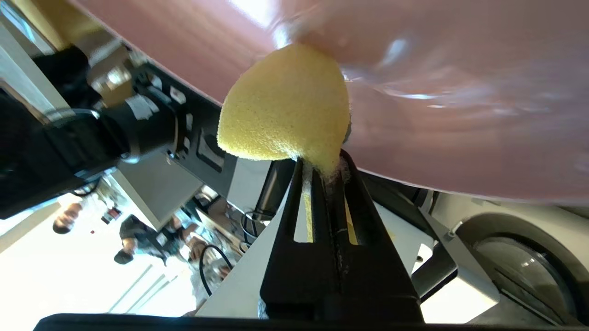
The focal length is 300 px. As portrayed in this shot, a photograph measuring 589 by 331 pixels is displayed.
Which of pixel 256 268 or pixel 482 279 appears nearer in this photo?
pixel 256 268

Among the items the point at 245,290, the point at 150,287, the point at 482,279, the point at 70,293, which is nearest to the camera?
the point at 245,290

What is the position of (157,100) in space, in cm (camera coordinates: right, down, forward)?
(-20.5, -9.7, 43.8)

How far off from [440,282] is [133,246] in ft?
13.305

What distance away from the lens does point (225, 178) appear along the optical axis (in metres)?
0.463

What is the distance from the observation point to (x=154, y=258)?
3.921m

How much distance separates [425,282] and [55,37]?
6.992 feet

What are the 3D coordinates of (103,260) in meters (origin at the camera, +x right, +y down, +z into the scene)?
(-2.280, 1.123, 3.496)

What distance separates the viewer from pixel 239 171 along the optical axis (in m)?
0.441

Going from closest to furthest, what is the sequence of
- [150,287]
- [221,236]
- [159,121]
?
[159,121], [221,236], [150,287]

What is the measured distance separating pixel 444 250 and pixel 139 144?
1.387 feet

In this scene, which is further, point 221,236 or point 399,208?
point 221,236

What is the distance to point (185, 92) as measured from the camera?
0.431m

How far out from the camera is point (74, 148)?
1.110 feet

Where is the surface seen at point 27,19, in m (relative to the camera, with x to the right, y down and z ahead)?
(-1.457, -0.801, 1.609)

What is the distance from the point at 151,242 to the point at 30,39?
8.246ft

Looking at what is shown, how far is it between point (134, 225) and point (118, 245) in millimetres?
288

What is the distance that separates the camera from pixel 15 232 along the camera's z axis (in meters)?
2.965

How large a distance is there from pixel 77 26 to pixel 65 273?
2.777m

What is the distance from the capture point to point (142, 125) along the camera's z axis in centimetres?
41.3

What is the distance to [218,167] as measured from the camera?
18.32 inches

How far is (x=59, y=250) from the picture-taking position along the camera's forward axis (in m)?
3.099
